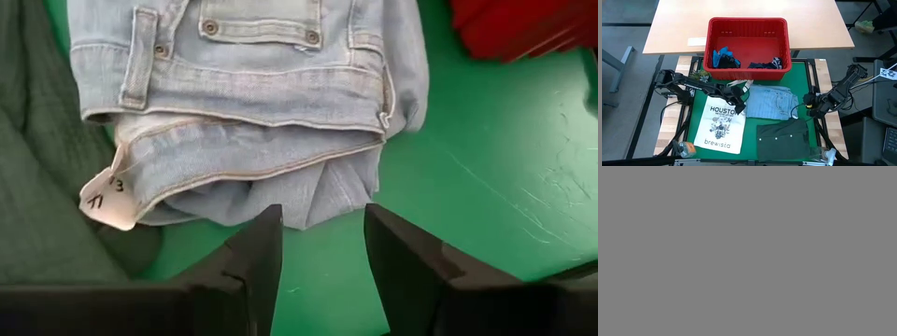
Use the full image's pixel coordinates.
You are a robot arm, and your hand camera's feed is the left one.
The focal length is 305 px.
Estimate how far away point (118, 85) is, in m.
0.16
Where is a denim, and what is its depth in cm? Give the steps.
Position in the image: (272, 140)
Edge pixels: (80, 115), (425, 115)
Size in pixels = 425 − 80 = 345 px
Actual size ≈ 22.0 cm
Depth = focal length × actual size ÷ size in pixels = 305 × 22.0 ÷ 345 = 19.4 cm
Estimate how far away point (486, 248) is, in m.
0.25
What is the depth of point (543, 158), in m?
0.28
